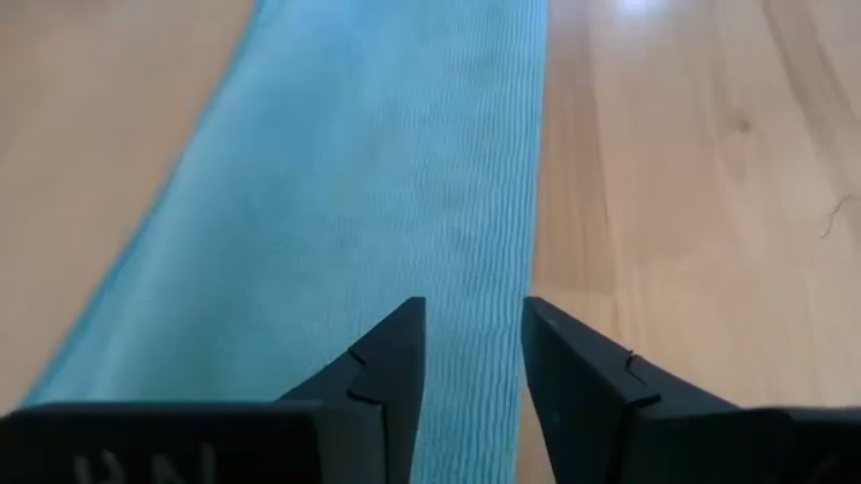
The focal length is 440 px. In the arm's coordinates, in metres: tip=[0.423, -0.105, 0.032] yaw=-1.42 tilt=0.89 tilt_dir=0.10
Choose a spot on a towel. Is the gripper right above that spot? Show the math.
Towel: at (349, 188)
Going straight down, the gripper lands at: (461, 359)
Error right in the image ~ -0.041 m
Error up in the image ~ 0.065 m
Image right, in the arm's axes = (cos(yaw), sin(yaw)) = (cos(-1.42), sin(-1.42)) = (0.150, -0.989)
Image up, in the arm's axes = (-sin(yaw), cos(yaw)) = (0.989, 0.150)
Move = error right * image right + error up * image up = -0.041 * (0.150, -0.989) + 0.065 * (0.989, 0.150) = (0.058, 0.050) m
New position = tip + move = (0.423, -0.105) + (0.058, 0.050) = (0.481, -0.055) m
Length of the move = sqrt(0.058**2 + 0.050**2) = 0.077 m
Lined up (within 0.02 m)? 0.077 >= 0.02, so no
